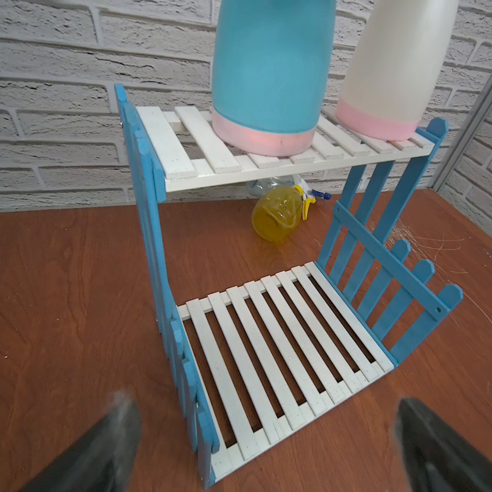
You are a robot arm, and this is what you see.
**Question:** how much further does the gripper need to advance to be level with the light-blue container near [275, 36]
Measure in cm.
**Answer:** Roughly 12.9 cm

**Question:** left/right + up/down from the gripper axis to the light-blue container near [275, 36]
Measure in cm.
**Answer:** 0.3 cm to the right, 12.0 cm up

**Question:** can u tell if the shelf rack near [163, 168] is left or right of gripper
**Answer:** Left

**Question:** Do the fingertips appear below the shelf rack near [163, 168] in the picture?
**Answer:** Yes

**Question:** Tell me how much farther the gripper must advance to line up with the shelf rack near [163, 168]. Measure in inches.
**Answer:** Roughly 4.4 in

